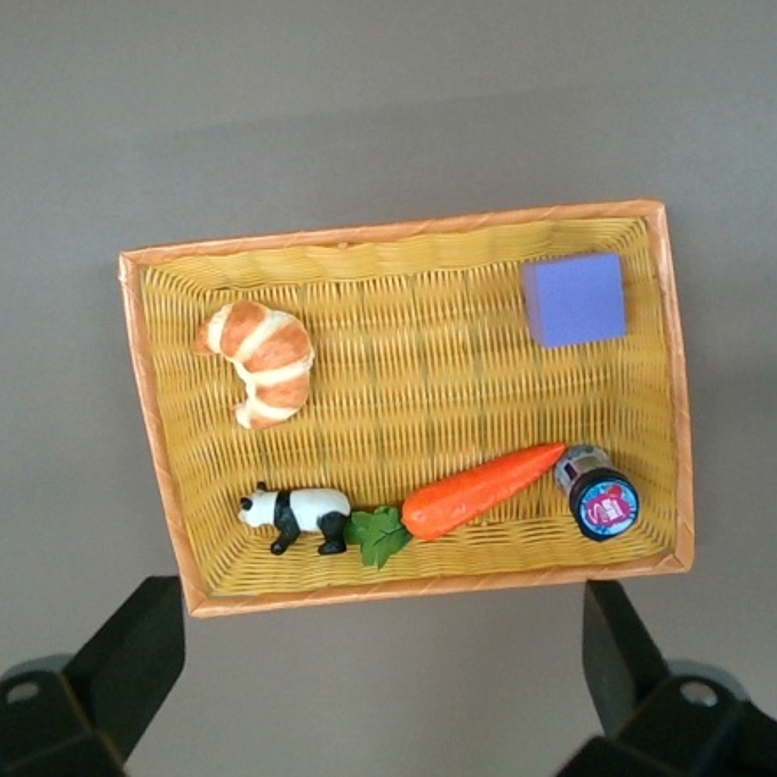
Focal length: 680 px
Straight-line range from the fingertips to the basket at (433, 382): 0.400 meters.
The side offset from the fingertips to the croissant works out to 0.109 meters left.
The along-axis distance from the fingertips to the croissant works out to 0.350 meters.
